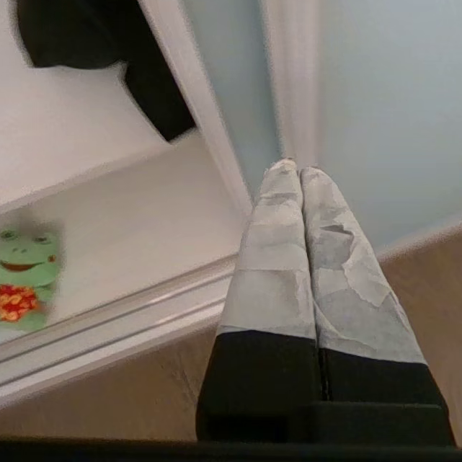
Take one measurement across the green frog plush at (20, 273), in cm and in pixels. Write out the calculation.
Actual size ~ 17.2 cm
Endpoints: (14, 327), (25, 236)
Apparent size = sqrt((25 - 14)**2 + (327 - 236)**2) = 92 px
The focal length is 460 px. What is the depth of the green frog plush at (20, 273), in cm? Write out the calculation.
Depth = focal length * actual size / apparent size = 460 * 17.2 / 92 = 86.0 cm
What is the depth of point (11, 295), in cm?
86.6
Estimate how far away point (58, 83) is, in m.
0.512
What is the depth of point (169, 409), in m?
0.918
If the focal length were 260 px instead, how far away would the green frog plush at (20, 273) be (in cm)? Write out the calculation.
Depth = focal length * actual size / apparent size = 260 * 17.2 / 92 = 48.6 cm
